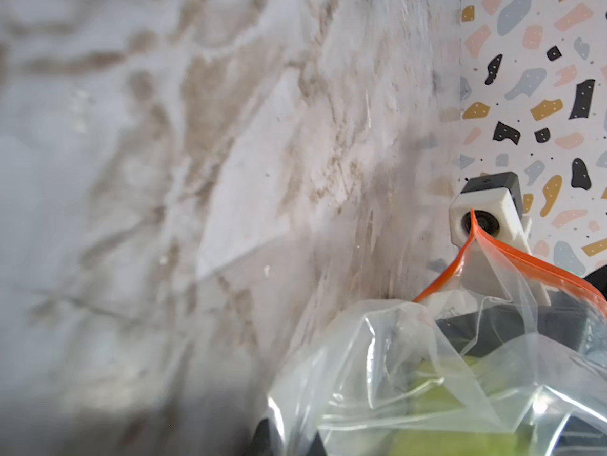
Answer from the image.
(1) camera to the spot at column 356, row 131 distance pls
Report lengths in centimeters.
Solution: roughly 16 centimeters
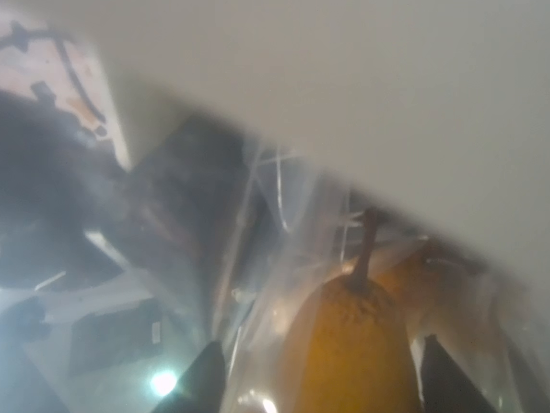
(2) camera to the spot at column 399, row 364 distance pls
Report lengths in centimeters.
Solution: roughly 7 centimeters
